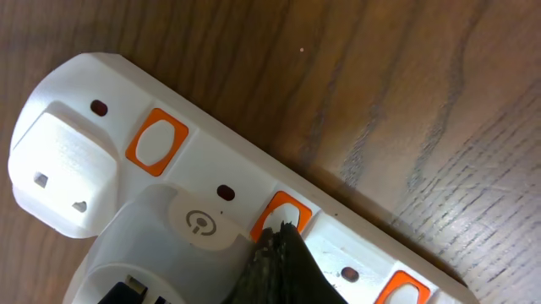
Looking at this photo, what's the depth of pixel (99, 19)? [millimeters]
approximately 115 millimetres
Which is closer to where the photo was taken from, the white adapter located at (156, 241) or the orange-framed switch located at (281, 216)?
the white adapter
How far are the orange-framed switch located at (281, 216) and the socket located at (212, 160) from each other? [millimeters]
approximately 34 millimetres
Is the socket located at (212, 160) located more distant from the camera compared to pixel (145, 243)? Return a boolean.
true
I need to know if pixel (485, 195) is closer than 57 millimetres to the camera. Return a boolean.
false
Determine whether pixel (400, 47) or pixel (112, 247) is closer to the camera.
pixel (112, 247)
